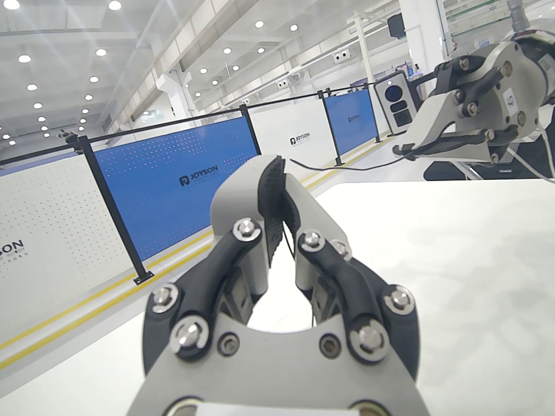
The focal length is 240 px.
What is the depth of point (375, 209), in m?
0.578
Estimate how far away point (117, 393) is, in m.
0.280
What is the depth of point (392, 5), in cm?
479.5
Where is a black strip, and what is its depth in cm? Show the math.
Position in the image: (84, 141)
Endpoints: (78, 140), (145, 280)
Size in pixels = √((145 − 78)² + (280 − 140)²) = 155 px
True size ≈ 113.8 cm
Depth = focal length × true size / size in pixels = 240 × 113.8 / 155 = 176.2 cm
